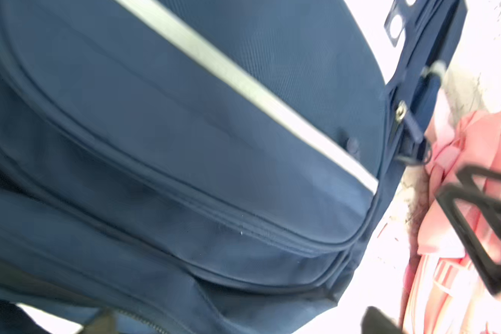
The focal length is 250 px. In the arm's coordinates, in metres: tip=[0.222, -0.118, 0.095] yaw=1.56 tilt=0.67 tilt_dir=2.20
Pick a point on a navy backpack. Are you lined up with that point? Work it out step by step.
Navy backpack: at (145, 135)
Spot straight below the gripper: (197, 279)
Offset right in the picture ≈ -0.023 m
Offset up in the picture ≈ 0.063 m
Picture right, in the arm's axes = (cos(yaw), sin(yaw)) = (cos(1.56), sin(1.56)) = (0.011, 1.000)
Picture up, in the arm's axes = (-sin(yaw), cos(yaw)) = (-1.000, 0.011)
Move = offset right × picture right + offset up × picture up = -0.023 × (0.011, 1.000) + 0.063 × (-1.000, 0.011) = (-0.063, -0.022) m
Goal = tip + move = (0.222, -0.118) + (-0.063, -0.022) = (0.159, -0.140) m
Distance to move = √((-0.063)² + (-0.022)²) = 0.067 m
Lined up (within 0.02 m)? 0.067 ≥ 0.02, so no
